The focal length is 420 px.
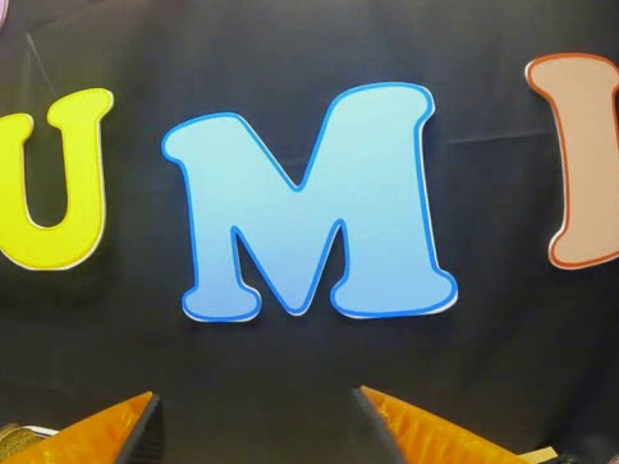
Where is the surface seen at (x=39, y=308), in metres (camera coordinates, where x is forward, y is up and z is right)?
(0.528, -0.142, -0.417)

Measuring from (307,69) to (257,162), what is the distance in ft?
0.474

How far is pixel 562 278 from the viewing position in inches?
16.81

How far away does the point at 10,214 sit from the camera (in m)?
0.520

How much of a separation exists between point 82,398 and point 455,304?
0.578 metres

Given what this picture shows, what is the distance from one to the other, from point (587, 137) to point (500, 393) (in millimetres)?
375

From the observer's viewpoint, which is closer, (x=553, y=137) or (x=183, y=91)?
(x=553, y=137)

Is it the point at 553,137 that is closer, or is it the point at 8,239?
the point at 553,137

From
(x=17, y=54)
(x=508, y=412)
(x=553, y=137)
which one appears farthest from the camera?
(x=17, y=54)

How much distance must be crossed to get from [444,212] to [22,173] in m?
0.605

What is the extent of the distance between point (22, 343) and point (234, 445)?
0.396m

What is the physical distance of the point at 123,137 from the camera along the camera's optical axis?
19.70 inches

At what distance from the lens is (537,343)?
0.443m

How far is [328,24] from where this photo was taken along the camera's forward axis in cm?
45.4

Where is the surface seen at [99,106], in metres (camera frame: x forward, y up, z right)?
(0.501, 0.204, -0.294)

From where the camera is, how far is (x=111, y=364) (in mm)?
526

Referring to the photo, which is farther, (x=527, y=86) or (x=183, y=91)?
(x=183, y=91)

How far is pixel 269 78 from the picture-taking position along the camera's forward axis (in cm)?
46.7

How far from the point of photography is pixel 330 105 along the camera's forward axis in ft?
1.488

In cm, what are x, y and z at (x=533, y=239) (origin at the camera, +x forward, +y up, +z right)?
(42.8, -1.2, 26.4)

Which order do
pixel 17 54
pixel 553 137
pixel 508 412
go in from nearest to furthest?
pixel 553 137 → pixel 508 412 → pixel 17 54

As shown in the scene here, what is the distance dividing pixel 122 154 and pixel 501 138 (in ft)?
1.580

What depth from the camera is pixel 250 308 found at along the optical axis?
48.5 cm
